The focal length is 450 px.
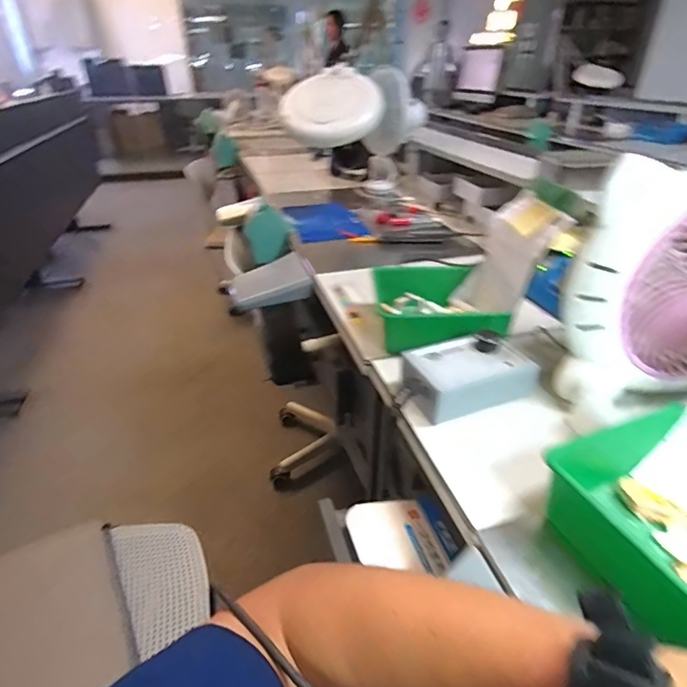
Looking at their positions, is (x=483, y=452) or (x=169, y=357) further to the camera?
(x=169, y=357)

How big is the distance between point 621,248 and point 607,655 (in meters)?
0.356

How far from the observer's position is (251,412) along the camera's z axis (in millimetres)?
1662

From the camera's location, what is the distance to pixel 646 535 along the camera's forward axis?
1.164ft

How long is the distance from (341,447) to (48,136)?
2133 millimetres

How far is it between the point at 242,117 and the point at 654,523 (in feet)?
8.961

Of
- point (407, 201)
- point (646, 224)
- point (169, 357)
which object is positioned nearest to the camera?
point (646, 224)

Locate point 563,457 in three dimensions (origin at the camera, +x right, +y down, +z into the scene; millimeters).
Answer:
(179, 92, 361)

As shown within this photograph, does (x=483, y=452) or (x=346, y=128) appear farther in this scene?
(x=346, y=128)

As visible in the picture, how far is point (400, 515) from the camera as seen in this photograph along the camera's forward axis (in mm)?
486

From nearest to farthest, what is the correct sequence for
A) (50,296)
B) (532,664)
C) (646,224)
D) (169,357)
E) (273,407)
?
(532,664)
(646,224)
(273,407)
(169,357)
(50,296)

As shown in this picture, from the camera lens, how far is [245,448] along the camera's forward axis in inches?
59.02

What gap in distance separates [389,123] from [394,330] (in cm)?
91.0

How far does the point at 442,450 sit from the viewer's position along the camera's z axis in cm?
44.5

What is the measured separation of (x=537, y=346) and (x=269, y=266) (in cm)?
54.0

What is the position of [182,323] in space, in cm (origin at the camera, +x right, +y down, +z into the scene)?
(-82.5, -10.2, 228.9)

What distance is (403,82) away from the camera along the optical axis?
45.43 inches

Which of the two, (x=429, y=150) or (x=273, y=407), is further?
(x=273, y=407)

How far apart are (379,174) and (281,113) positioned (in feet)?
1.475

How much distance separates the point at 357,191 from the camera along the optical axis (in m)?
1.365

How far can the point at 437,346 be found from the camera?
0.522 meters

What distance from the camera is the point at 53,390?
6.135 feet

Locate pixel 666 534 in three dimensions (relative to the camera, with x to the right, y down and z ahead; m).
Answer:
(0.254, 0.150, 0.351)
